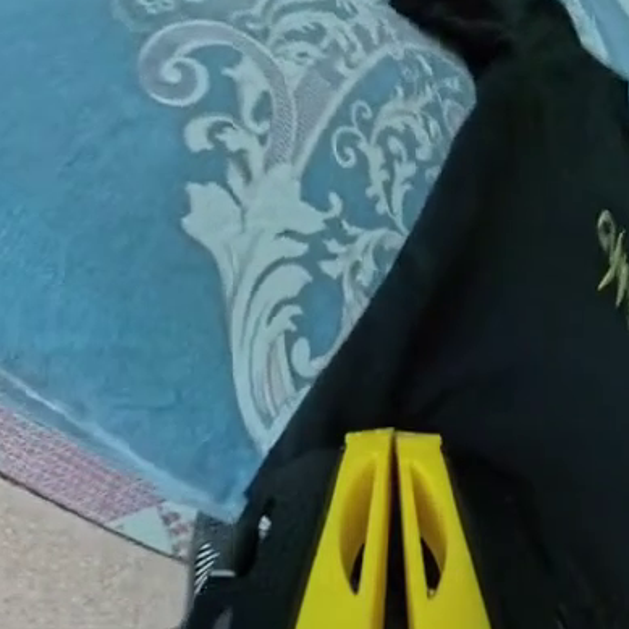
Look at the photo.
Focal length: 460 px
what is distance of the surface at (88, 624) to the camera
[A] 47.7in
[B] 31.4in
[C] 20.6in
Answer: B
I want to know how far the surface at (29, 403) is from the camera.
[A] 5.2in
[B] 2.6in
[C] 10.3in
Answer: C
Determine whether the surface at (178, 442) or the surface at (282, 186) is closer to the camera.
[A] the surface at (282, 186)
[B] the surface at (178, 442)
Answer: B
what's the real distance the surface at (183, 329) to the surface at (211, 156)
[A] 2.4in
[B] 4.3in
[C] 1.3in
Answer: B
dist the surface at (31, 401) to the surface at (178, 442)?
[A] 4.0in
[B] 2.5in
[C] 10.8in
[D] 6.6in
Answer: A
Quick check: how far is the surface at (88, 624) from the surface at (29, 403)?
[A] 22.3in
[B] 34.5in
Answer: B
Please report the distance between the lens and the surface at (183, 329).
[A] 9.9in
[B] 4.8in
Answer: A
